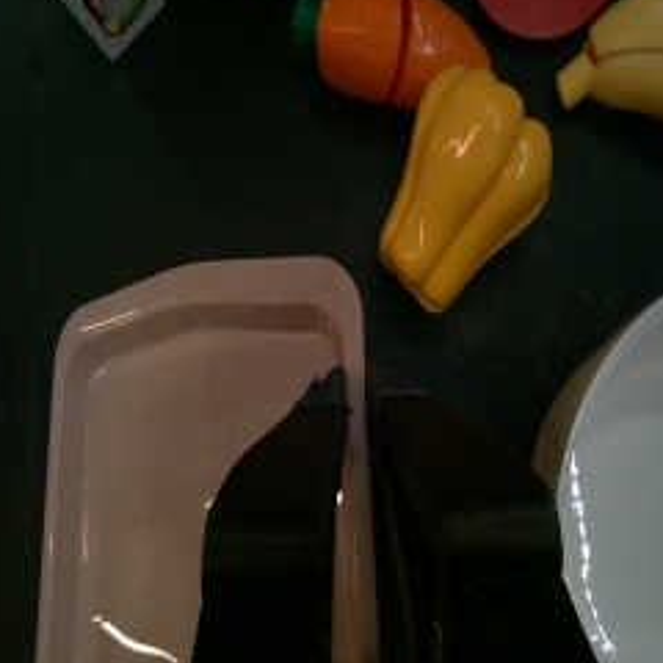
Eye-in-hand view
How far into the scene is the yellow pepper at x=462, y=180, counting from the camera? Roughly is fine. 141 millimeters
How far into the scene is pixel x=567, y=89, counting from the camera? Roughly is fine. 170 millimeters
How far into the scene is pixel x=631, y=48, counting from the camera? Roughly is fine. 157 millimeters
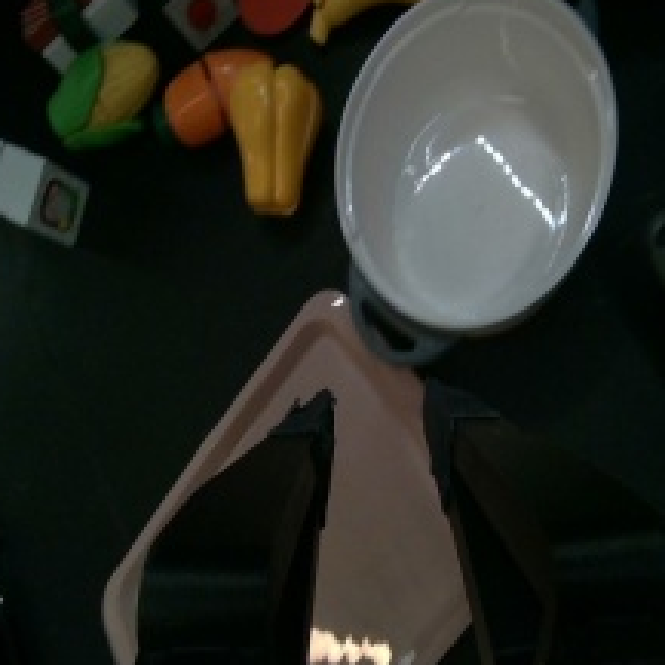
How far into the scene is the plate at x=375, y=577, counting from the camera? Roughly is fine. 253 millimeters
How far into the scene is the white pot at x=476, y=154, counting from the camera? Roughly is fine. 264 millimeters
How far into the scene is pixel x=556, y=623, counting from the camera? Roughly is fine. 69 millimeters
